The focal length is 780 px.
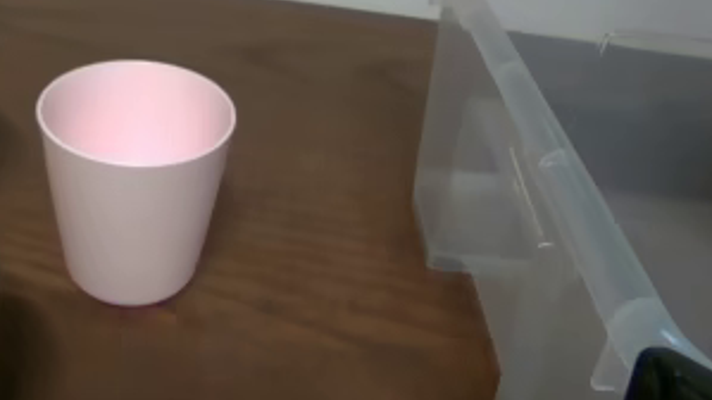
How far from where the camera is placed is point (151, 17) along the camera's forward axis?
21.44 inches

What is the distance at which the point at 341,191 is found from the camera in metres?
0.420

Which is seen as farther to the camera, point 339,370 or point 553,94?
point 553,94

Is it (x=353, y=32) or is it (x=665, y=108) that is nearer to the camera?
(x=665, y=108)

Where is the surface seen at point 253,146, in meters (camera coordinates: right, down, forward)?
(-0.059, -0.031, 0.438)

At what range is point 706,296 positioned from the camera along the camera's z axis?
0.400 meters

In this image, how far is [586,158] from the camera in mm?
440

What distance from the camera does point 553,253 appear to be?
0.209 meters

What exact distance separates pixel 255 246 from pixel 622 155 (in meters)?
0.206

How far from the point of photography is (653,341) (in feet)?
0.546

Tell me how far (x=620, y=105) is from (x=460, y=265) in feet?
0.402

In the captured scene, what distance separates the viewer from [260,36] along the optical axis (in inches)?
21.59

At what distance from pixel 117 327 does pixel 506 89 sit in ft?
0.599

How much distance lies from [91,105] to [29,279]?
8.2 cm

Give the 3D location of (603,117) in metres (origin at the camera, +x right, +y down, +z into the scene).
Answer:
(0.126, -0.044, 0.423)

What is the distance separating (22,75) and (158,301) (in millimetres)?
210

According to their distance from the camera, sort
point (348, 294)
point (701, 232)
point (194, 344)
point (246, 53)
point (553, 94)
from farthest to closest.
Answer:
point (246, 53)
point (701, 232)
point (553, 94)
point (348, 294)
point (194, 344)

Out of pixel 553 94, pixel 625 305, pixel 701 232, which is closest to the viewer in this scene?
pixel 625 305

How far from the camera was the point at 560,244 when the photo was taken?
201 millimetres

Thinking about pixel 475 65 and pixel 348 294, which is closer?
pixel 475 65

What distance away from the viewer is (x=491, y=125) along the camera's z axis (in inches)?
10.68

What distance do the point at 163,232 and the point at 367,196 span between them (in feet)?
0.486

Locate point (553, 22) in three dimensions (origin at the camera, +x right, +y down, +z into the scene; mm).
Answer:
(94, -87, 386)
